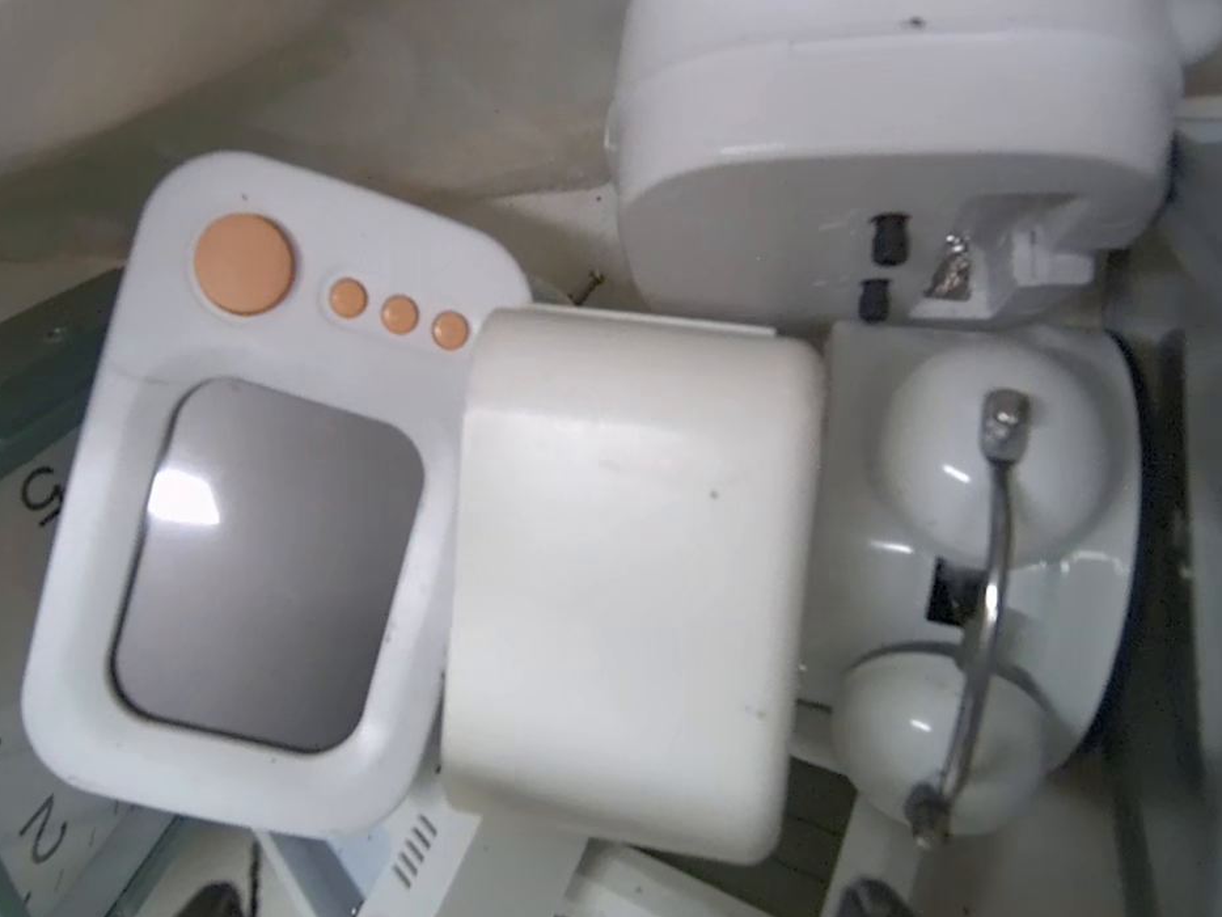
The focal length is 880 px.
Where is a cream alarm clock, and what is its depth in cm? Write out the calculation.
Position in the image: (628, 591)
Opposite edges: (601, 835), (653, 323)
Apparent span = sqrt((653 - 601)^2 + (835 - 323)^2) = 515 px
Physical span: about 6.3 cm
Distance from the camera = focal length * physical span / apparent span = 880 * 6.3 / 515 = 10.8 cm
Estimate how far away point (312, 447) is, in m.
0.14
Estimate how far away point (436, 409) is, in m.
0.14
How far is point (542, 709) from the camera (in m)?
0.12
